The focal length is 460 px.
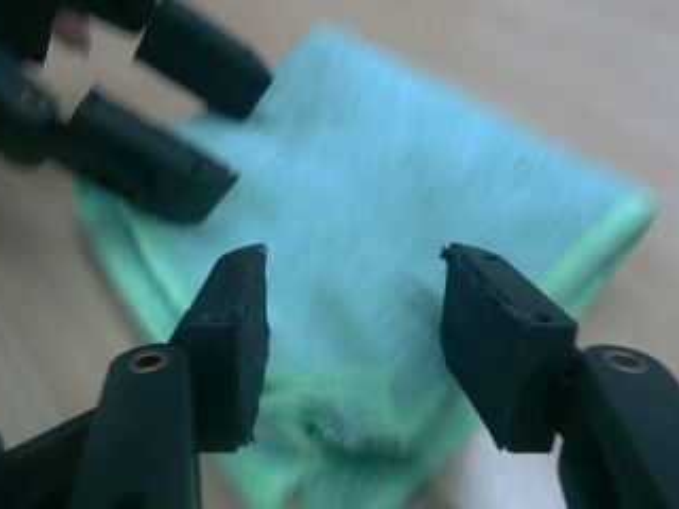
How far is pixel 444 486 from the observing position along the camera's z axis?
96 millimetres

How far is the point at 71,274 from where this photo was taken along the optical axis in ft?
0.48

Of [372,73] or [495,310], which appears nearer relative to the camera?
[495,310]

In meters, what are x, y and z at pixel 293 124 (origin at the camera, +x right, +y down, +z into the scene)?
(-0.016, -0.045, 0.157)

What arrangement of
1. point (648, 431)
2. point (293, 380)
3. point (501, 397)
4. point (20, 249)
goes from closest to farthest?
point (648, 431) → point (501, 397) → point (293, 380) → point (20, 249)

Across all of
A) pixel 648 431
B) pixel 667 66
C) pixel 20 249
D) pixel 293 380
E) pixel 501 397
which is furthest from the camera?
pixel 667 66

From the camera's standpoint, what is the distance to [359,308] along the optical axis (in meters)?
0.11

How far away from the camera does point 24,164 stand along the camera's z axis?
0.343 feet

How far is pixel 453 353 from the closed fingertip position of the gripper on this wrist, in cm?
3.1

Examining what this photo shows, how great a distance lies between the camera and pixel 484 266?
3.42 inches

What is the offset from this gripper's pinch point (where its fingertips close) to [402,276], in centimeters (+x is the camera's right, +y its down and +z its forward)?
(1.2, -0.1, 0.0)

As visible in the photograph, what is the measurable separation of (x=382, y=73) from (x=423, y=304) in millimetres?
89

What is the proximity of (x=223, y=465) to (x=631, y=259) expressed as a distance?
0.427 ft

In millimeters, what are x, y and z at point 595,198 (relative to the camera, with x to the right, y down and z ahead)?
(62, -14, 115)

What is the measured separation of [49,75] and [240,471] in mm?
215

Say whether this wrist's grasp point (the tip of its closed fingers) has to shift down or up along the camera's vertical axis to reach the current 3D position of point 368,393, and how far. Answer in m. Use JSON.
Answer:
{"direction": "down", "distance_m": 0.022}

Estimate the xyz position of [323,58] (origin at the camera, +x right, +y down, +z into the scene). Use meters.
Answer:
(-0.006, -0.069, 0.162)

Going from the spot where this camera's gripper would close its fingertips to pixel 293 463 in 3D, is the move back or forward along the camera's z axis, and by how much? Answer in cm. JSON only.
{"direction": "back", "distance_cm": 2.1}

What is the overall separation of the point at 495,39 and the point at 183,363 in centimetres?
21.6

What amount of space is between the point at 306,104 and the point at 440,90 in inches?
1.76

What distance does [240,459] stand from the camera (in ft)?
0.31

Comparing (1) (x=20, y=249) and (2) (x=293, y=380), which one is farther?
(1) (x=20, y=249)

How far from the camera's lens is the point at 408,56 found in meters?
0.21

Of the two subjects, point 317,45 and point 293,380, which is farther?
point 317,45

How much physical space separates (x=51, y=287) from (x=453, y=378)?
0.411 feet

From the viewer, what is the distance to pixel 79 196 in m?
0.15

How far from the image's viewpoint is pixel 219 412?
0.07m
